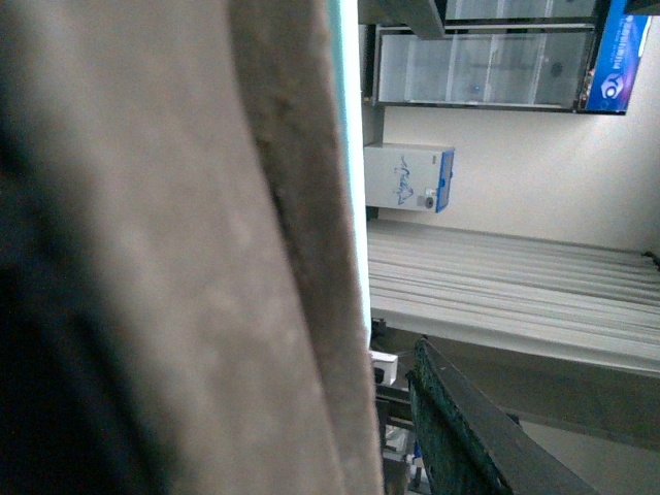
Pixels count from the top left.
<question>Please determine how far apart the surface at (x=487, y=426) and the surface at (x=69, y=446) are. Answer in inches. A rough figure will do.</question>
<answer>Close to 3 inches.</answer>
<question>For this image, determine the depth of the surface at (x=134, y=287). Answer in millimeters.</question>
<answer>That's 63 millimeters.</answer>
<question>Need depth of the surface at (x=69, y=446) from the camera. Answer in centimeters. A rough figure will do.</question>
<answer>About 6 centimeters from the camera.</answer>
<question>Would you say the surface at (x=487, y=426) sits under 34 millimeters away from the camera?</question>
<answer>No.</answer>
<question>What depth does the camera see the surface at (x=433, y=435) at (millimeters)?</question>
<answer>That's 82 millimeters.</answer>
